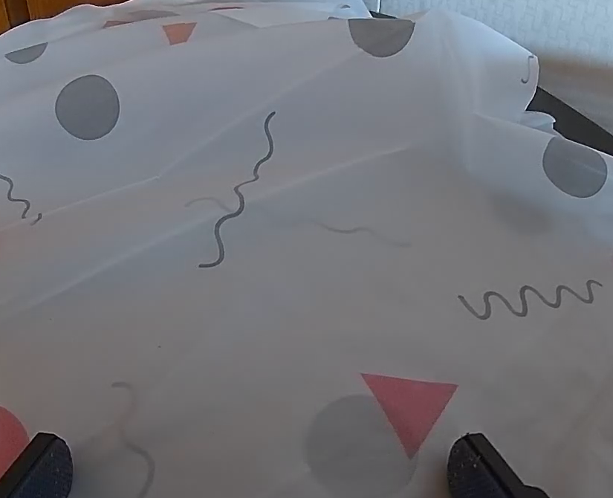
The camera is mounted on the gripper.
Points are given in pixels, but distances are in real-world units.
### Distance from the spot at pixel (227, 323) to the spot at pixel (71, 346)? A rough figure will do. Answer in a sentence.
I get 5 cm.

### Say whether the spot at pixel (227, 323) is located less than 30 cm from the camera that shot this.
Yes.

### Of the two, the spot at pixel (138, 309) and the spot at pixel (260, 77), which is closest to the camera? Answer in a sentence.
The spot at pixel (138, 309) is closer.

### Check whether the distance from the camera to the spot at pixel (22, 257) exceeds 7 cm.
Yes.

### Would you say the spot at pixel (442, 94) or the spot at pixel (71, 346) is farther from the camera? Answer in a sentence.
That would be the spot at pixel (442, 94).

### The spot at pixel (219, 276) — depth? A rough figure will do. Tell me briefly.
About 15 cm.

